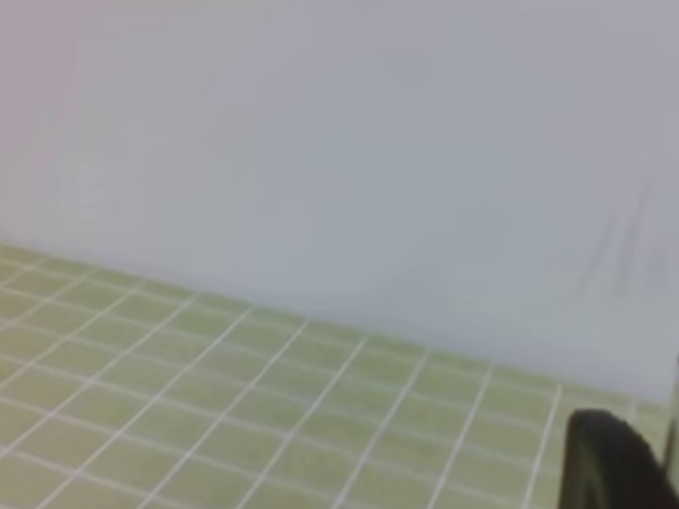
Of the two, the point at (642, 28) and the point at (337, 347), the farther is the point at (337, 347).
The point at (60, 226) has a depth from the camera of 744 millimetres.
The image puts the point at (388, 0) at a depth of 565 millimetres.
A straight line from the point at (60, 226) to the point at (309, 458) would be 337 millimetres long.
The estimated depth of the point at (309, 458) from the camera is 531 millimetres.
